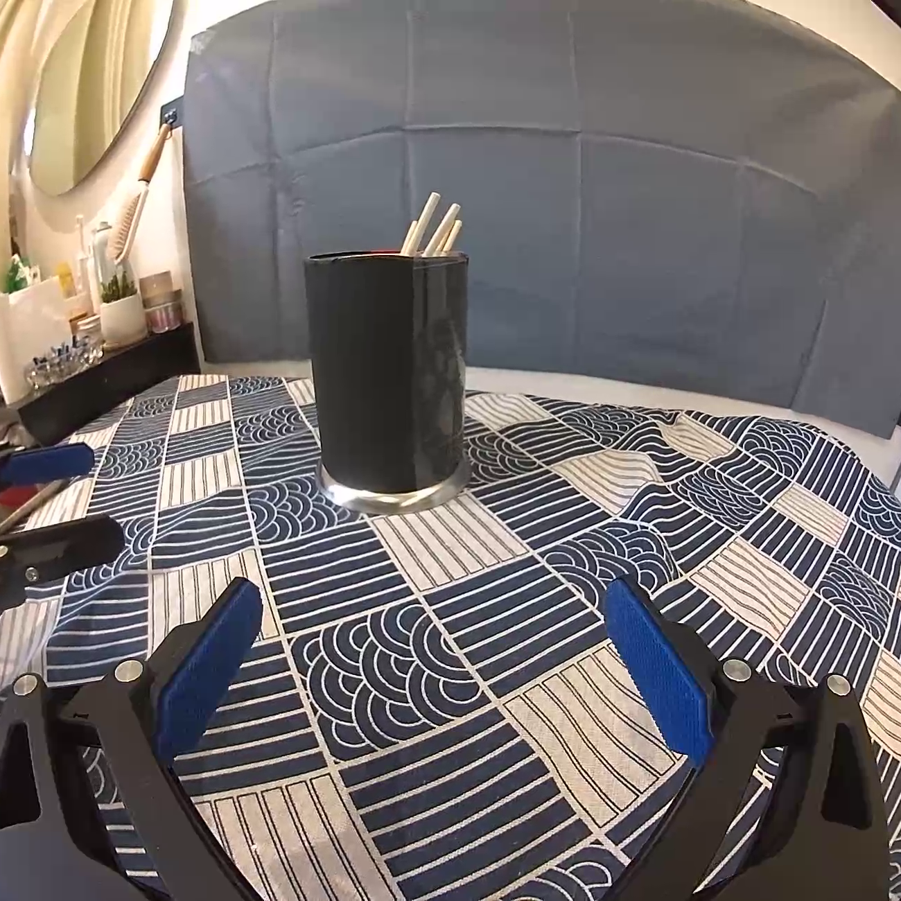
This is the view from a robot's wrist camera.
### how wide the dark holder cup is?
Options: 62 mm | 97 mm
97 mm

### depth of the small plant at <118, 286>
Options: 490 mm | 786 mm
490 mm

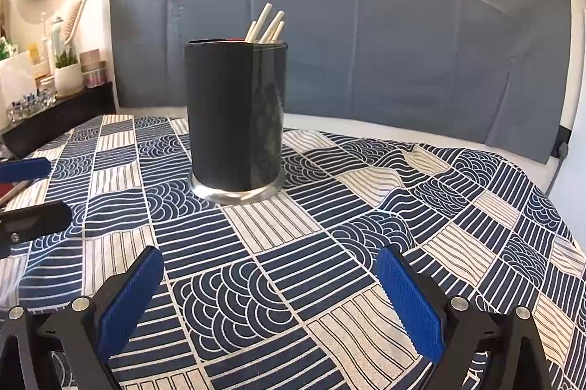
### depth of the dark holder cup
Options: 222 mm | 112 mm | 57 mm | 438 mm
222 mm

